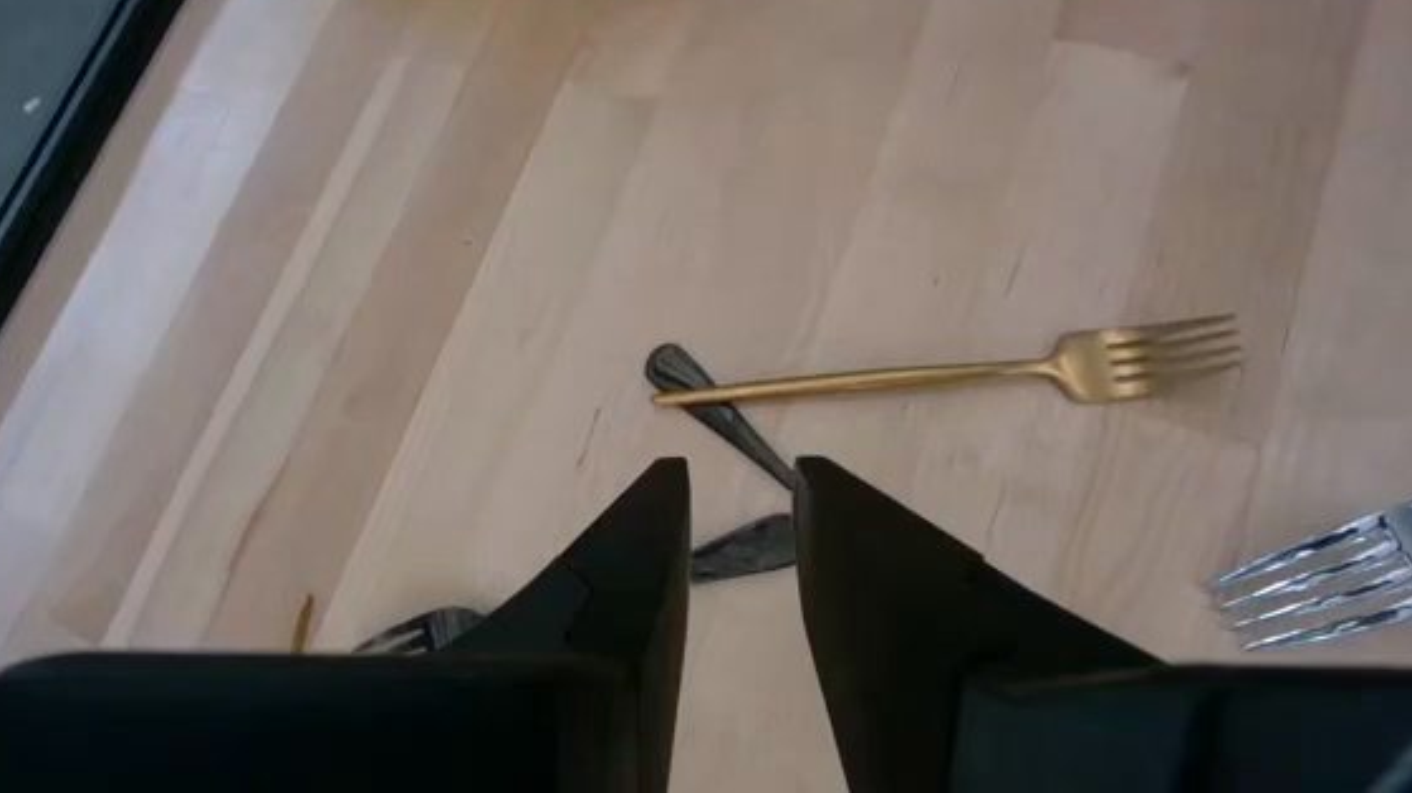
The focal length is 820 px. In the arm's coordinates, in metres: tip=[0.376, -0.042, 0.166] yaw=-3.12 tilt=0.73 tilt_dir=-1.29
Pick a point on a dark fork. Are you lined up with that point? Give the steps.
Dark fork: at (718, 420)
Spot straight below the gripper: (814, 581)
Offset right in the image ≈ -0.031 m
Offset up in the image ≈ 0.057 m
Image right, in the arm's axes = (cos(yaw), sin(yaw)) = (cos(-3.12), sin(-3.12)) = (-1.000, -0.022)
Image up, in the arm's axes = (-sin(yaw), cos(yaw)) = (0.022, -1.000)
Move = offset right × image right + offset up × image up = -0.031 × (-1.000, -0.022) + 0.057 × (0.022, -1.000) = (0.032, -0.056) m
Target = tip + move = (0.376, -0.042) + (0.032, -0.056) = (0.408, -0.098) m
Length of the move = √(0.032² + (-0.056)²) = 0.064 m
Lined up (within 0.02 m)? 0.064 ≥ 0.02, so no
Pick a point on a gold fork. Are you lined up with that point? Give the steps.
Gold fork: at (958, 372)
Spot straight below the gripper: (814, 581)
Offset right in the image ≈ 0.052 m
Offset up in the image ≈ 0.067 m
Image right, in the arm's axes = (cos(yaw), sin(yaw)) = (cos(-3.12), sin(-3.12)) = (-1.000, -0.022)
Image up, in the arm's axes = (-sin(yaw), cos(yaw)) = (0.022, -1.000)
Move = offset right × image right + offset up × image up = 0.052 × (-1.000, -0.022) + 0.067 × (0.022, -1.000) = (-0.051, -0.068) m
Target = tip + move = (0.376, -0.042) + (-0.051, -0.068) = (0.325, -0.110) m
Length of the move = √((-0.051)² + (-0.068)²) = 0.085 m
Lined up (within 0.02 m)? 0.085 ≥ 0.02, so no
